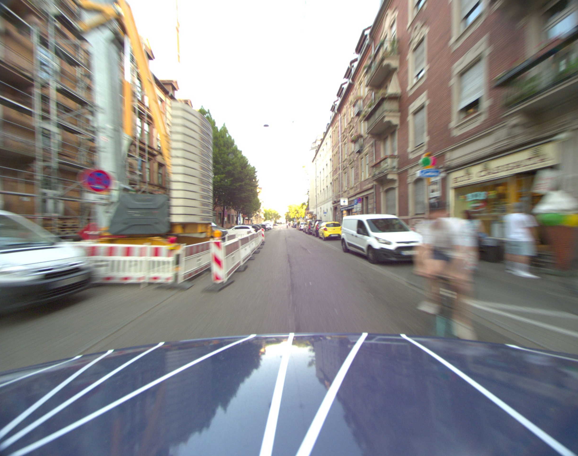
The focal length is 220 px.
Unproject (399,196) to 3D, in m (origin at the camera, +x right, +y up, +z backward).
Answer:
(6.77, 1.91, -13.12)

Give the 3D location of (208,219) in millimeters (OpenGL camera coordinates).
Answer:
(-3235, 336, -8800)

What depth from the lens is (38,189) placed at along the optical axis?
11502 mm

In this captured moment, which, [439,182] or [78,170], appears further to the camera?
[78,170]

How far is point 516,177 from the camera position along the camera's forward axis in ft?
21.3

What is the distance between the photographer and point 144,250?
25.9ft

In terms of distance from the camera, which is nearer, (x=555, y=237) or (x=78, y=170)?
(x=555, y=237)

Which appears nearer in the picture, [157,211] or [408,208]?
[157,211]

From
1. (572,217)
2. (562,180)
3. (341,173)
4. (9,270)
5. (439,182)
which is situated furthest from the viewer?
(341,173)

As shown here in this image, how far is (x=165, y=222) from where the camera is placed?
764cm

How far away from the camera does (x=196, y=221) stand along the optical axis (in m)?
7.77

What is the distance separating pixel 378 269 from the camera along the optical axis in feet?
23.5

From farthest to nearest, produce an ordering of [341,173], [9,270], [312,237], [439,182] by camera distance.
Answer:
[341,173]
[312,237]
[439,182]
[9,270]

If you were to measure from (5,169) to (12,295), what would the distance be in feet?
39.2

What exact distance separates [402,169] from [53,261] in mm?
14654

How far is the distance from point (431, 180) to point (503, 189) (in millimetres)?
2906

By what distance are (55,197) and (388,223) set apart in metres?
16.5

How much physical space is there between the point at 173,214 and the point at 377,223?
728 cm

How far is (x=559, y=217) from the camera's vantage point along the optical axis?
15.9 ft

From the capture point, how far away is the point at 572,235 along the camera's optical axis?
4823 millimetres

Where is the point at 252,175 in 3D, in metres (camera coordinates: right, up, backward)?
(-4.54, 6.55, -27.18)

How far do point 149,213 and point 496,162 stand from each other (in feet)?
38.7

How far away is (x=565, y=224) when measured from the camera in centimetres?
483
